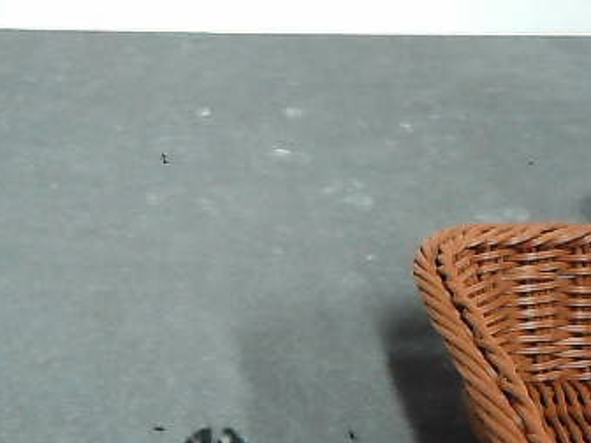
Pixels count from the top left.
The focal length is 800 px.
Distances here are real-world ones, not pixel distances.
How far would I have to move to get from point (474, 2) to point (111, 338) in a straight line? roughly 0.546 metres
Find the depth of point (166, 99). roughly 0.595 metres
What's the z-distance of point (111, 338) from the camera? roughly 0.341 metres
